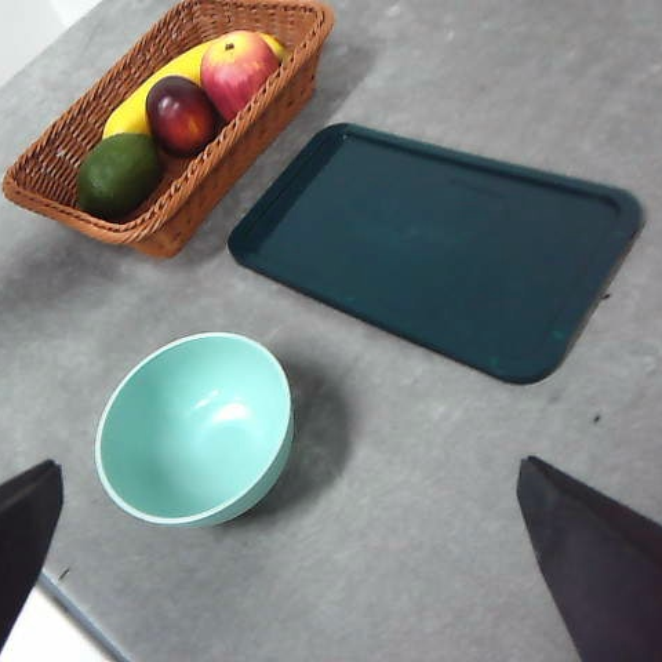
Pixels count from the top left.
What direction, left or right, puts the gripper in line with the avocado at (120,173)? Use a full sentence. Horizontally, the avocado at (120,173) is offset from the gripper to the left.
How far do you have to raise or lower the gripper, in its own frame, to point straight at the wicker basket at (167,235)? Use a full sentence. The TCP, moving up or down in the gripper's frame to center on the wicker basket at (167,235), needs to go 3.7 centimeters down.
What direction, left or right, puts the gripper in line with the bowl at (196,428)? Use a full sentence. Horizontally, the bowl at (196,428) is offset from the gripper to the left.
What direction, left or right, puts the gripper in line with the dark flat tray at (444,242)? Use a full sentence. Horizontally, the dark flat tray at (444,242) is offset from the gripper to the right.
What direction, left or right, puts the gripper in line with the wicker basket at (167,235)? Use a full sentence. Horizontally, the wicker basket at (167,235) is offset from the gripper to the left.
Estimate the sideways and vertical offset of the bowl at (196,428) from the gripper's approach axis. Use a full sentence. To line the gripper up with the bowl at (196,428) in its own frame, it should move 6.2 centimeters to the left and 13.7 centimeters down.
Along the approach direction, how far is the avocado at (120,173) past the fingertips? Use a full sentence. The remaining forward travel before the fingers are even with the avocado at (120,173) is 42.6 centimeters.
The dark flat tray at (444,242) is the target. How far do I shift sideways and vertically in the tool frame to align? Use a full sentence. The sideways and vertical offset from the gripper's axis to the dark flat tray at (444,242) is 11.2 centimeters to the right and 3.2 centimeters down.
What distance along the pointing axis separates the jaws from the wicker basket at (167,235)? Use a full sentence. The along-axis distance from the fingertips to the wicker basket at (167,235) works out to 38.6 centimeters.
